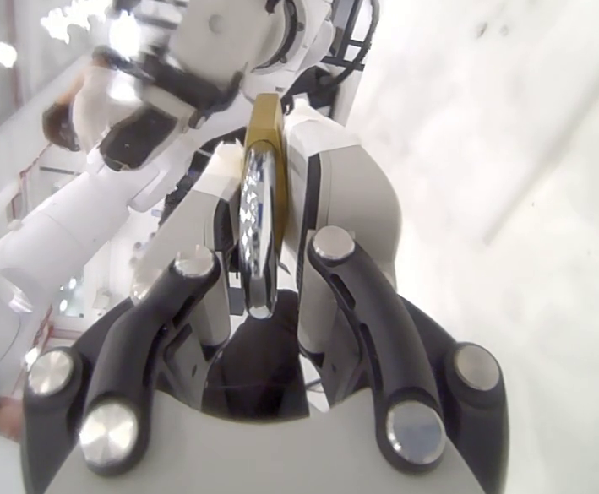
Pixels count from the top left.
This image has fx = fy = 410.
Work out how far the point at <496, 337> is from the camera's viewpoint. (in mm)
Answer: 263
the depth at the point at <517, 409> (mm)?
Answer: 245
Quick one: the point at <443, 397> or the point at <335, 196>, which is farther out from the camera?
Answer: point at <335, 196>
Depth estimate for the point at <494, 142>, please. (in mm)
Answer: 264
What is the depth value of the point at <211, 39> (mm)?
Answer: 191
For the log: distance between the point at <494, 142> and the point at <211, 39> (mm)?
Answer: 193
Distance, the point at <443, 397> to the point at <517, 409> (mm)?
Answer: 203
